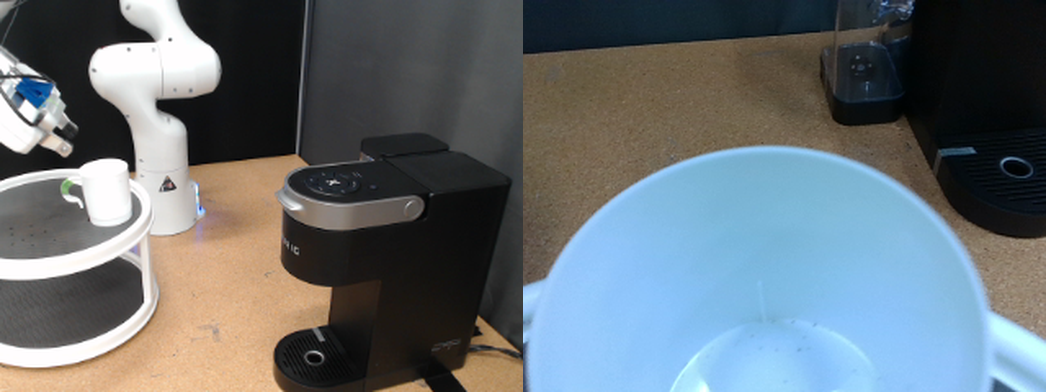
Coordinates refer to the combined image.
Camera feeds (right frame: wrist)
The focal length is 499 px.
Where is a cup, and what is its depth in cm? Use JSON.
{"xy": [768, 278], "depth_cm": 13.6}
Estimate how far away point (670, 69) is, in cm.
61.8
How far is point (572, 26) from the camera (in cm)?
64.5
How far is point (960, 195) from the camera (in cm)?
43.2
